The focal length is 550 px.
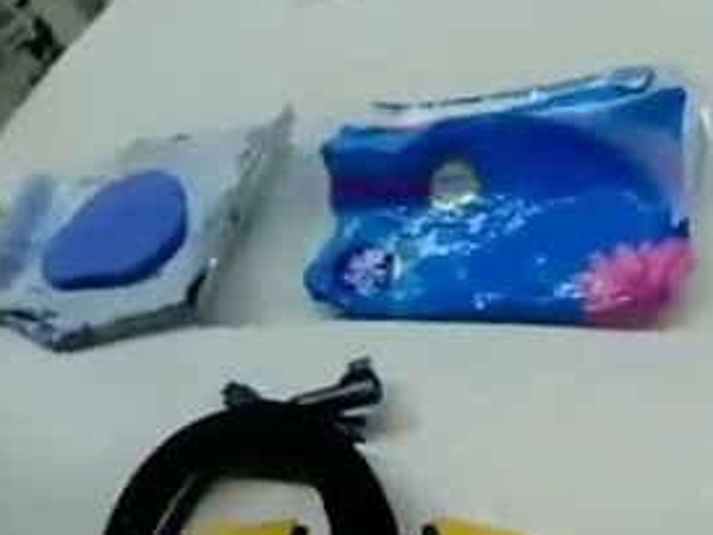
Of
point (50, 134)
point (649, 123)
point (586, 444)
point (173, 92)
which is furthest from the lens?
point (50, 134)

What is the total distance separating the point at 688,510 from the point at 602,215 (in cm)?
9.5

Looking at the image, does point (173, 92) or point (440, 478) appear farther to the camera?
point (173, 92)

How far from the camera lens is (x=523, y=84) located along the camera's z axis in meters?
0.228

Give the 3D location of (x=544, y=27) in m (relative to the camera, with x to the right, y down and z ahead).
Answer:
(0.095, -0.121, 0.249)

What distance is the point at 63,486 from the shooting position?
197 mm

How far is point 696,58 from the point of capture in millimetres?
196

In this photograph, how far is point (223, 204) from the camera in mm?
231

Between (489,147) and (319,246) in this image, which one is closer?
(489,147)

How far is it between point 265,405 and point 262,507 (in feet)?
0.112

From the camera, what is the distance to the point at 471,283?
0.173 meters

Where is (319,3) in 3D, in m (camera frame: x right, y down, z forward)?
(-0.027, -0.194, 0.374)

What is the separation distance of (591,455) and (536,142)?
0.104 meters

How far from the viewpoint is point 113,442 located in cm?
20.0

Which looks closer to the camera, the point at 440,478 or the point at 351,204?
the point at 440,478

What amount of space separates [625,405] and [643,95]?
0.318 ft

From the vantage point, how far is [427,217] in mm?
195

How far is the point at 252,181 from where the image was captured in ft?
0.767

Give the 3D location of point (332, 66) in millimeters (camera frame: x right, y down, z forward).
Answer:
(-13, -116, 305)

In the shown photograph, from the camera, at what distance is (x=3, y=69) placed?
3808mm

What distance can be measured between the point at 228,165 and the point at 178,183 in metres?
0.034

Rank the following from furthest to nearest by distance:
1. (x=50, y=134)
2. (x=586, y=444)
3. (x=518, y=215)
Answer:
1. (x=50, y=134)
2. (x=518, y=215)
3. (x=586, y=444)
